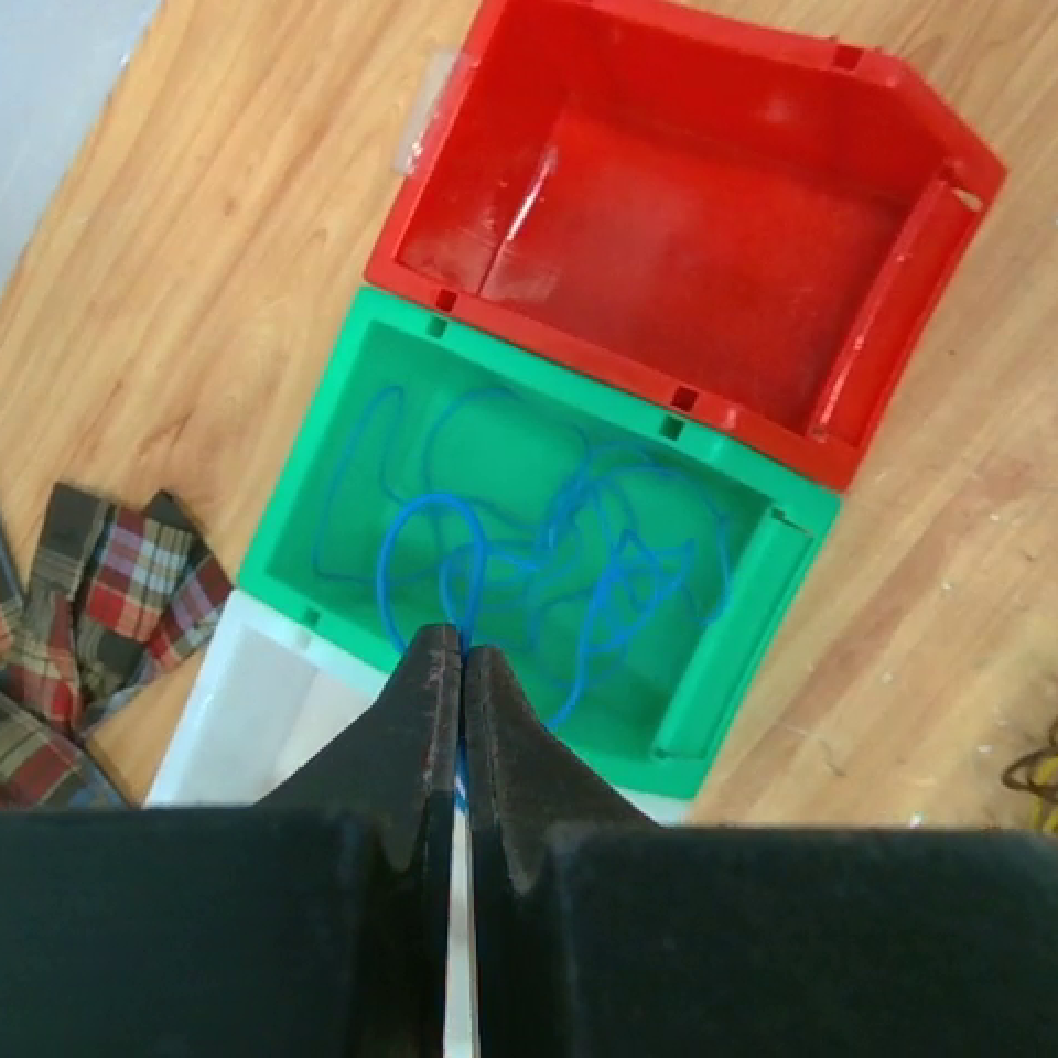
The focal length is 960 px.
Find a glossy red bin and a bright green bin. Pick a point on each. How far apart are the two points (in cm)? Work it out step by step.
Glossy red bin: pixel (702, 186), depth ≈ 37.3 cm
Bright green bin: pixel (428, 347), depth ≈ 33.6 cm
Gap across the image ≈ 12.8 cm
Depth gap = 37.3 − 33.6 = 3.7 cm
Distance = √(gap across the image² + depth gap²) = √(12.8² + 3.7²) = 13.3 cm
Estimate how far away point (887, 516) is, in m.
0.35
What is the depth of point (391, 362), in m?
0.36
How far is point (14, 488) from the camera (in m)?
0.49
